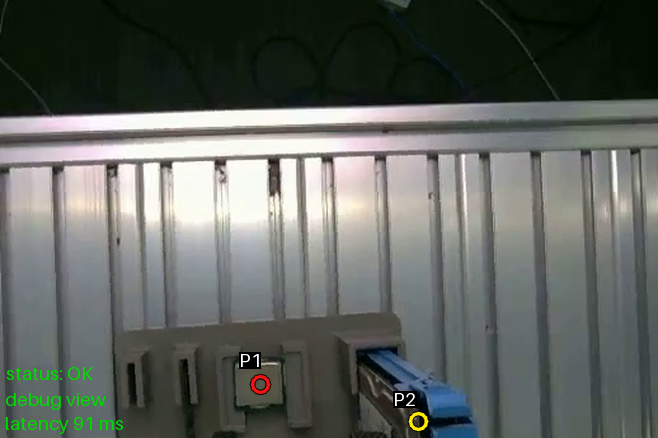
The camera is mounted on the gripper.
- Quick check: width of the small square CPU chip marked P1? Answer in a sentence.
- The small square CPU chip marked P1 has a width of 3.3cm.
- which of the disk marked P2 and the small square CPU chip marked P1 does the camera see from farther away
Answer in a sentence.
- Of the disk marked P2 and the small square CPU chip marked P1, the one sitting further away is the small square CPU chip.
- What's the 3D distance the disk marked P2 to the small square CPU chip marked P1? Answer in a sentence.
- A string stretched from the disk marked P2 to the small square CPU chip marked P1 would measure 15.0cm.
